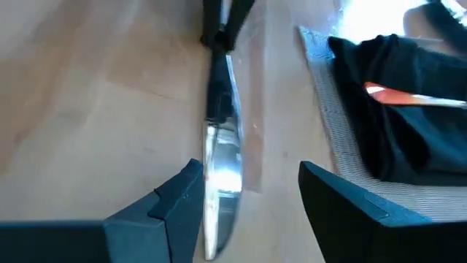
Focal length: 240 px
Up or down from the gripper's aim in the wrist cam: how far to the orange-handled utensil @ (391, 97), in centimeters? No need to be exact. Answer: 2 cm up
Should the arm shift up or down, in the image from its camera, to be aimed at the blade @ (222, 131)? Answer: Up
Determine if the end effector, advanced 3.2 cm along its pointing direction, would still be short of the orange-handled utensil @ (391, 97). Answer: Yes
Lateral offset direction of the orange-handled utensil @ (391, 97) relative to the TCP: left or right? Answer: Right
